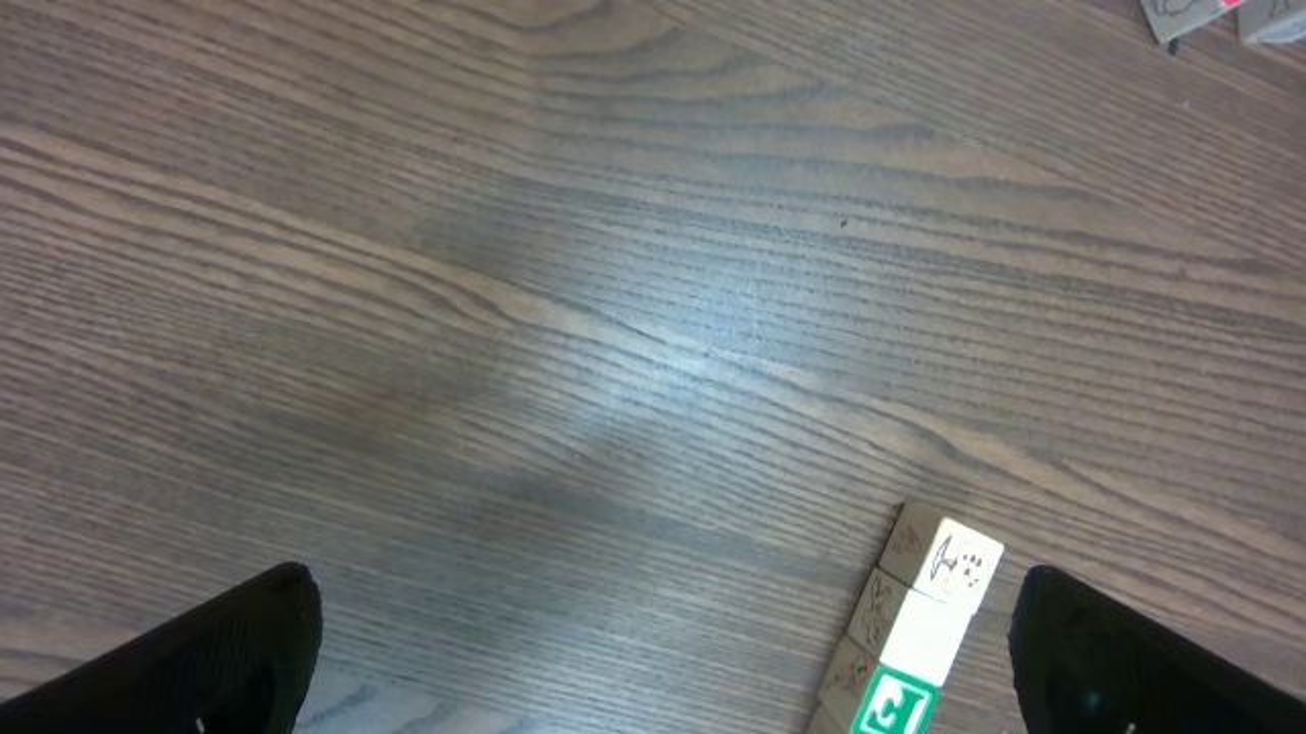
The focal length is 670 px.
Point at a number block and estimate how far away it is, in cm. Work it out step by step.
Position in the image: (941, 557)
Edges: (924, 591), (958, 522)
Size in the image = sqrt((958 - 924)**2 + (591 - 522)**2) = 77 px
Real size ~ 3.0 cm
Distance = focal length * real size / size in the image = 670 * 3.0 / 77 = 26.1 cm
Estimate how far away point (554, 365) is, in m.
0.26
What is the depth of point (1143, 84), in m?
0.30
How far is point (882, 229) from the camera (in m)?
0.28
